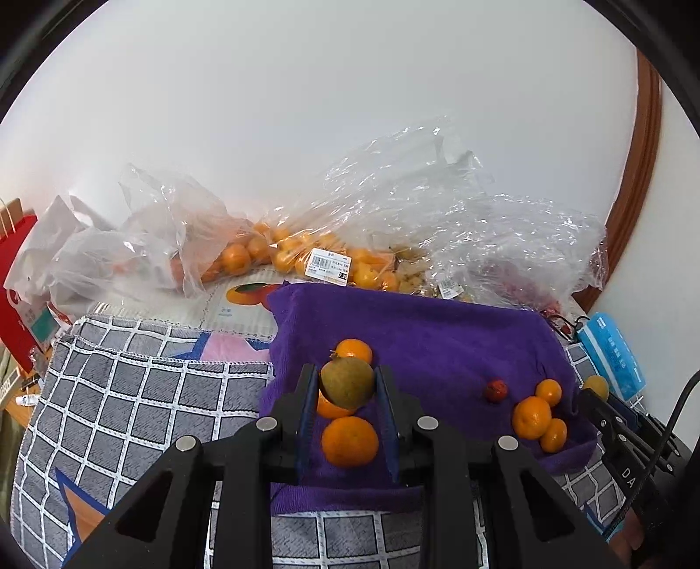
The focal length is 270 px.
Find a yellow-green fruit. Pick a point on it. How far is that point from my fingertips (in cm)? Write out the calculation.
Where the fingertips would meet: pixel (345, 374), depth ≈ 13.1 cm
Yellow-green fruit: pixel (346, 378), depth ≈ 10.8 cm
Forward = object depth - fingertip depth = 10.8 - 13.1 = -2.3 cm
Right of the fingertips ≈ 0.0 cm
Down from the fingertips ≈ -0.4 cm
Distance = √(forward² + right² + down²) = √((-2.3)² + 0.0² + (-0.4)²) = 2.3 cm
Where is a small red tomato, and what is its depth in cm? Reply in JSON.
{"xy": [497, 390], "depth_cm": 22.8}
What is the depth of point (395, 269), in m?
0.347
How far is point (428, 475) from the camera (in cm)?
6.1
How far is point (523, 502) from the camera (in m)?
0.041
